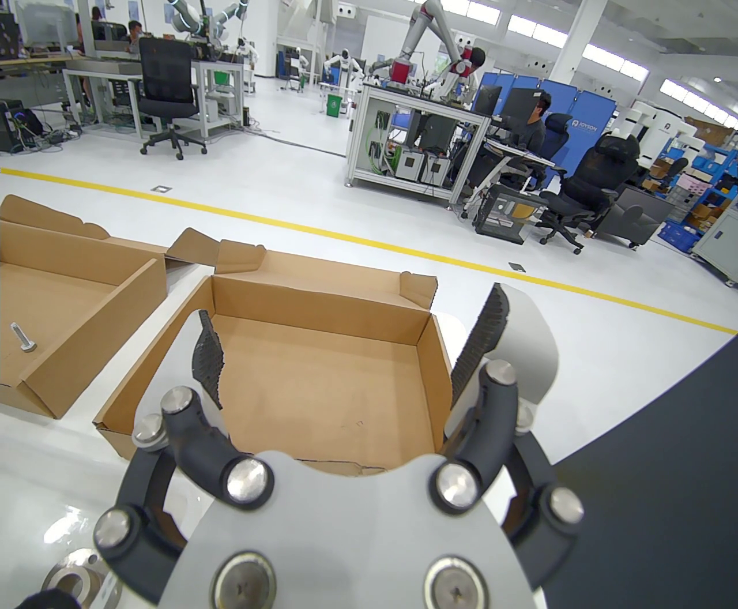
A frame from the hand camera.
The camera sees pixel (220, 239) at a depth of one hundred seventy-eight centimetres.
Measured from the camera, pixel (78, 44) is two hundred ninety-six centimetres away.
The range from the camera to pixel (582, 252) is two hundred eighty-four centimetres.
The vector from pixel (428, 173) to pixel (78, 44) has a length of four hundred forty-four centimetres.
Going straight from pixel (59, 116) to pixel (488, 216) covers five hundred twelve centimetres.
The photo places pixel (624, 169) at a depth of two hundred seventy-two centimetres.
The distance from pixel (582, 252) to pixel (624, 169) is one hundred three centimetres.
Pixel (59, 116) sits three hundred thirteen centimetres from the camera.
